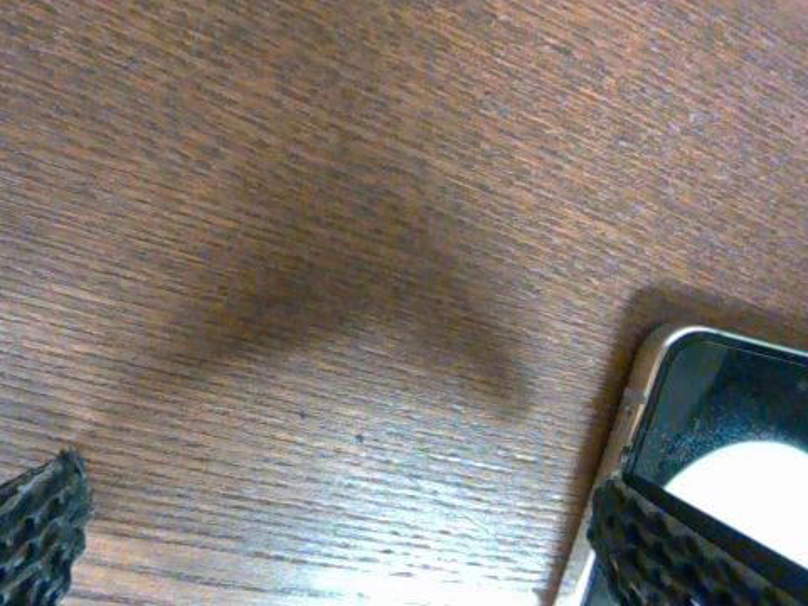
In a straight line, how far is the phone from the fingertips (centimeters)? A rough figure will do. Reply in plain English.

It measures 9cm.

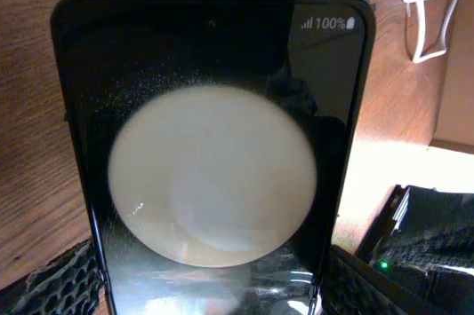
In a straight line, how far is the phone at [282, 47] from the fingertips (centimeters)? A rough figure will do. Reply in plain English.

It measures 7cm.

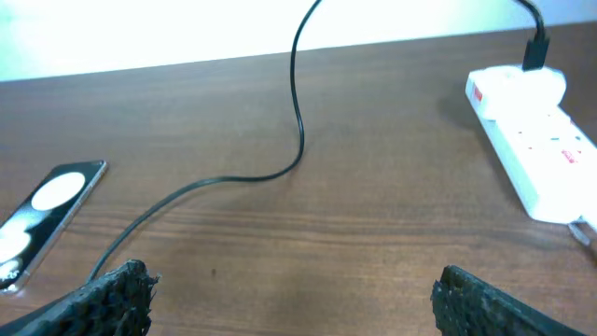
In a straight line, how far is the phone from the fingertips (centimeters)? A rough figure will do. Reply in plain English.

It measures 34cm.

